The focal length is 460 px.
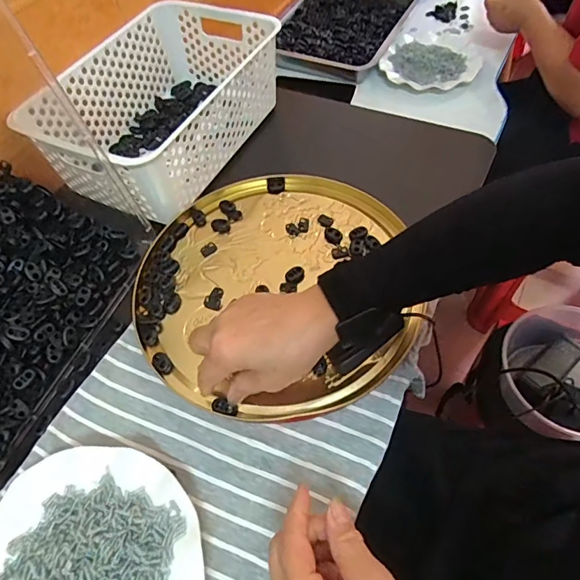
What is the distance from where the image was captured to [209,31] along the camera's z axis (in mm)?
651

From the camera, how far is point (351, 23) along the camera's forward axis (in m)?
0.94

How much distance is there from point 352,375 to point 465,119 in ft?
2.04

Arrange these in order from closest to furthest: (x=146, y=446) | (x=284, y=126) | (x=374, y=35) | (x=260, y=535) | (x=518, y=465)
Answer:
(x=260, y=535) < (x=146, y=446) < (x=518, y=465) < (x=284, y=126) < (x=374, y=35)

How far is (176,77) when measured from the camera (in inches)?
28.32

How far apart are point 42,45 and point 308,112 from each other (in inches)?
13.78

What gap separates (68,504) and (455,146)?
61.3cm

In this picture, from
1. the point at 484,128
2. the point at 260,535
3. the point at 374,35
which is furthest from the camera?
the point at 374,35

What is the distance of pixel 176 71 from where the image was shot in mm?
715

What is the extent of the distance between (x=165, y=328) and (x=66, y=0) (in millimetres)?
408

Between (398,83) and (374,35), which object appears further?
(374,35)

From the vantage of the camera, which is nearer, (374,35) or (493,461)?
(493,461)

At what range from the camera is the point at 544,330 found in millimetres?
863

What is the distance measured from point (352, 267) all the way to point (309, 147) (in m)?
0.41

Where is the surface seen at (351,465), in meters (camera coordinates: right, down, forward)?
(0.051, 0.145, 0.379)

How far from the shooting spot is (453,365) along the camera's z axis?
1.19 metres

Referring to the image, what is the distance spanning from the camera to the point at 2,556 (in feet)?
1.15

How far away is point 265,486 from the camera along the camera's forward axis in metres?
0.37

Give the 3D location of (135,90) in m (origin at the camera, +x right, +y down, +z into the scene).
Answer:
(-0.223, -0.288, 0.660)

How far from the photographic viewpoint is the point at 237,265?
19.73 inches

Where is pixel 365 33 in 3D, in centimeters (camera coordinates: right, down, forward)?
(15.3, -52.5, 93.2)

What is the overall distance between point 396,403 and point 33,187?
1.434ft

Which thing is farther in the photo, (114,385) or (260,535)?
(114,385)
